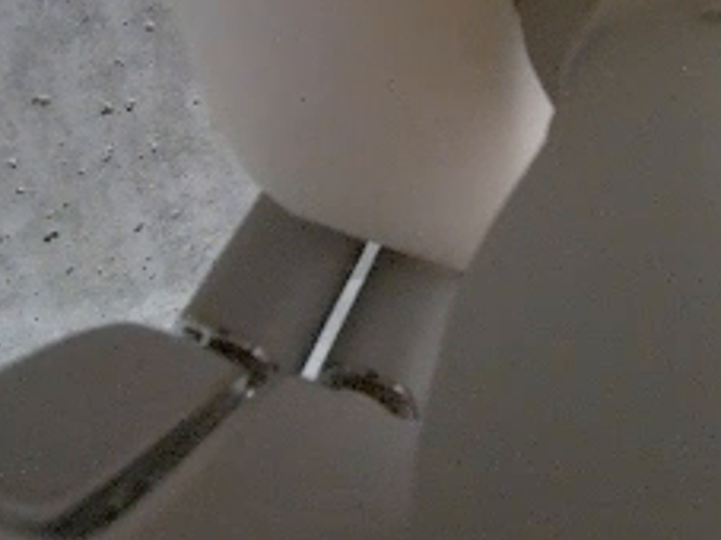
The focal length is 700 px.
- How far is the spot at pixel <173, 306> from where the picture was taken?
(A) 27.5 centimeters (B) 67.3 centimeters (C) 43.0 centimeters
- B
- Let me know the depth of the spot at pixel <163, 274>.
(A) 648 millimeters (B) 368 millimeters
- A
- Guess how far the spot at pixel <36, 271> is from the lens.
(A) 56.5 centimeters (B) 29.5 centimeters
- A
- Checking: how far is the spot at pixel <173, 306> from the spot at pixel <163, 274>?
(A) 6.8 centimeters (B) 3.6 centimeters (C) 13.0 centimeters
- B
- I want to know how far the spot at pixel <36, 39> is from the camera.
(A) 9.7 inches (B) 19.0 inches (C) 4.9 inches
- B
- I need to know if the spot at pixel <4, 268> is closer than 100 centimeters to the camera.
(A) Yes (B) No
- A
